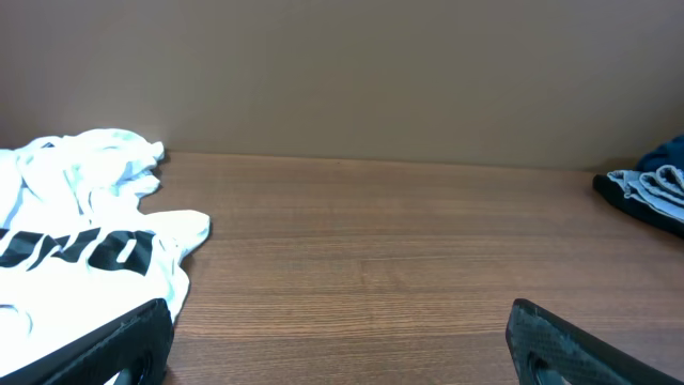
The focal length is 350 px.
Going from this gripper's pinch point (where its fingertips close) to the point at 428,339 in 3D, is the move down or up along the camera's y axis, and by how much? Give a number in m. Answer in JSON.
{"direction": "down", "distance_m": 0.096}

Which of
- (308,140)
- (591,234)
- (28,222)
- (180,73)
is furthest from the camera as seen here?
(308,140)

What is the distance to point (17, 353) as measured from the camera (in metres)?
0.247

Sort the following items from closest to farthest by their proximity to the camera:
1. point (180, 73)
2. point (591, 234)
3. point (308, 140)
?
point (591, 234)
point (180, 73)
point (308, 140)

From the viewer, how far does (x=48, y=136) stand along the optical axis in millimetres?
565

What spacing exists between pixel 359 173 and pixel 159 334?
50.9cm

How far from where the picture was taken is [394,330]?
0.311 m

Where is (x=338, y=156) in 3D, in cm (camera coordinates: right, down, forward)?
(-0.8, -6.7, 63.8)

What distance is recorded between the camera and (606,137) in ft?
2.226

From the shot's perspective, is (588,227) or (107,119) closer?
(588,227)

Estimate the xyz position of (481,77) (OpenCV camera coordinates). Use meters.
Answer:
(0.236, -0.197, 0.588)

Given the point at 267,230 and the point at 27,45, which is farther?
the point at 27,45

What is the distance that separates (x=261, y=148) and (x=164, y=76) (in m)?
0.185

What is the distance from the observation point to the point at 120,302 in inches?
11.03

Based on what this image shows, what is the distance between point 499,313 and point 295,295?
203 millimetres

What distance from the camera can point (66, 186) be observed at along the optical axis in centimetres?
40.3

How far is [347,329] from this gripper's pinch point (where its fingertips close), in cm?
22.9

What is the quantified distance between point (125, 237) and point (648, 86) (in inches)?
33.95

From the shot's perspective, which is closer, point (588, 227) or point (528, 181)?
point (588, 227)

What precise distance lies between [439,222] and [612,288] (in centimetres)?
20.7

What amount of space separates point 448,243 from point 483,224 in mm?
85

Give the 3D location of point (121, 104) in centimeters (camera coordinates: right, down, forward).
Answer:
(-35.5, -14.3, 55.1)

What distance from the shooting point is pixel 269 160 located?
1.965 ft

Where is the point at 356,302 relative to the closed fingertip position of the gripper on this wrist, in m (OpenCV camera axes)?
(0.014, 0.072, 0.242)

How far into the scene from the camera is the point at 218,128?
587 millimetres

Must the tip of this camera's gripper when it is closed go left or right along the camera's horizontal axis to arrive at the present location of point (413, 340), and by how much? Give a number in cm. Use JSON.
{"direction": "right", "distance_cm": 6.3}

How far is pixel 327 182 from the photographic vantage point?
1.798 feet
